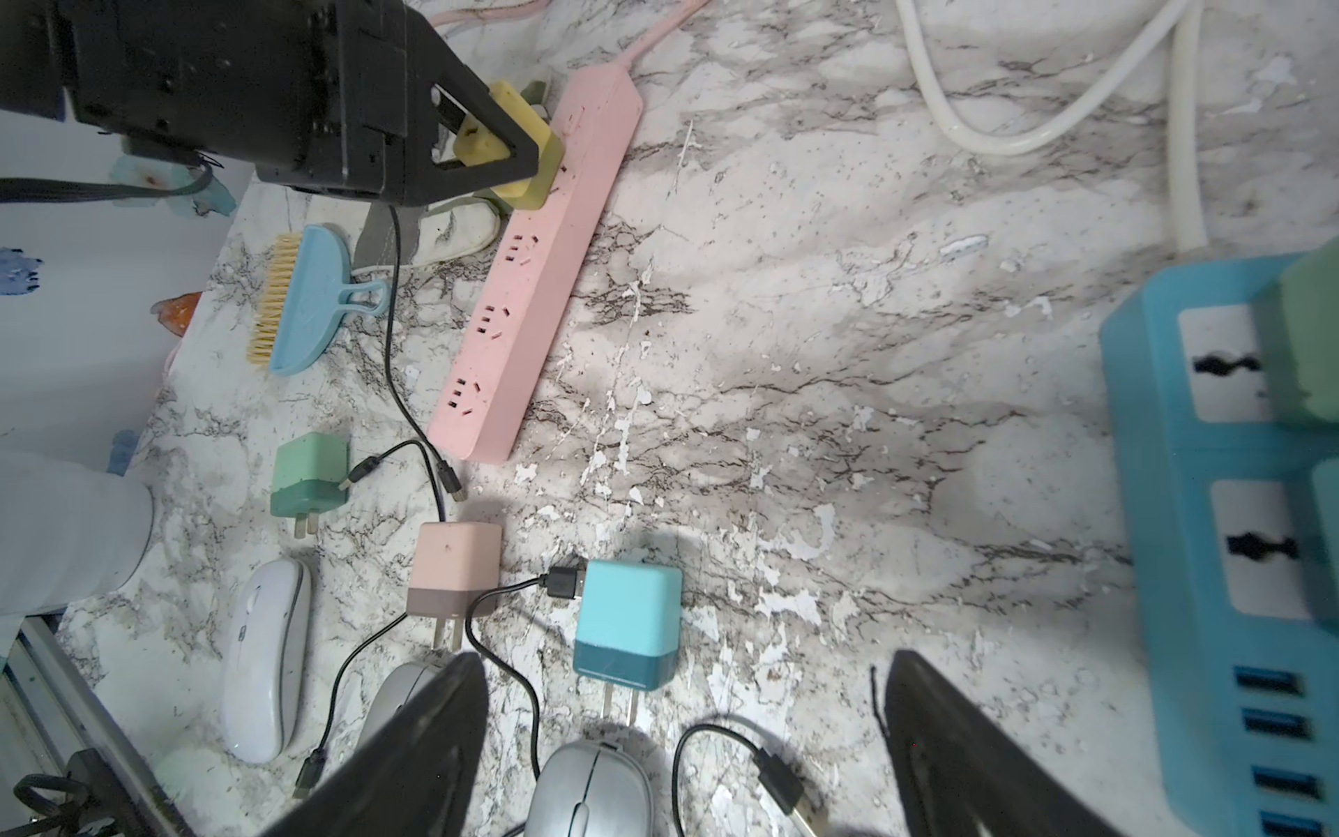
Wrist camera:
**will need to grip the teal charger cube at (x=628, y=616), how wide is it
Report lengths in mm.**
Just about 43 mm.

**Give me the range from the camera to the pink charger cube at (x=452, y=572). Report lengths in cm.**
23.7 cm from the camera.

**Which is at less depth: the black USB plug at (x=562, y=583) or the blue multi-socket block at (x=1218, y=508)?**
It's the blue multi-socket block.

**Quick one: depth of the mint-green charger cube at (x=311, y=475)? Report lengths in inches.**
That's 11.9 in.

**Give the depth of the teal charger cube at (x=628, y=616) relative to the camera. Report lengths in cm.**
Roughly 19.6 cm from the viewpoint.

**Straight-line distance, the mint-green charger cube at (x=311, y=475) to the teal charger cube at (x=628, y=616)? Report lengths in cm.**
I'd say 24.3 cm.

